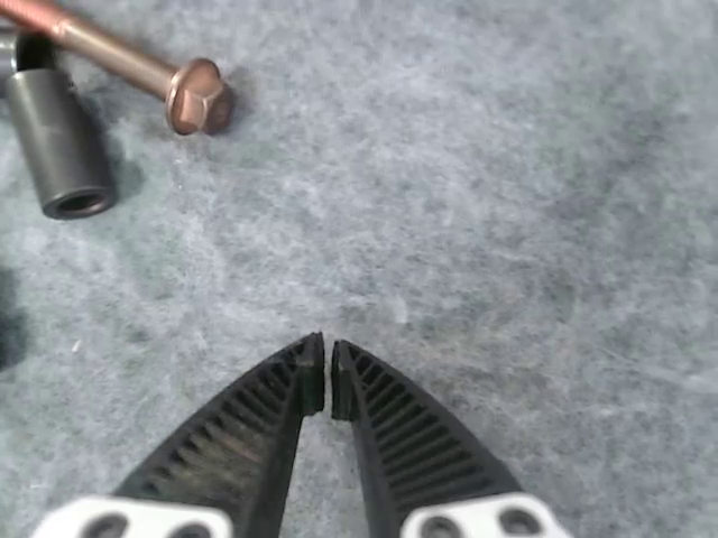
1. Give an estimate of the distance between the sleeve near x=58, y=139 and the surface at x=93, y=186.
1.6cm.
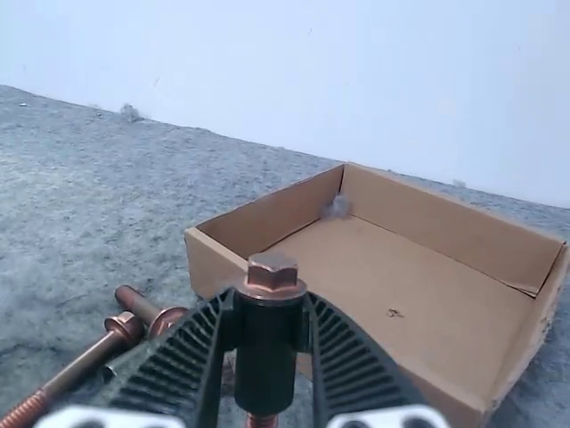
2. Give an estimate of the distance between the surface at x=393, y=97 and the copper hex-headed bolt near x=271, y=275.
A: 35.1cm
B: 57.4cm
A
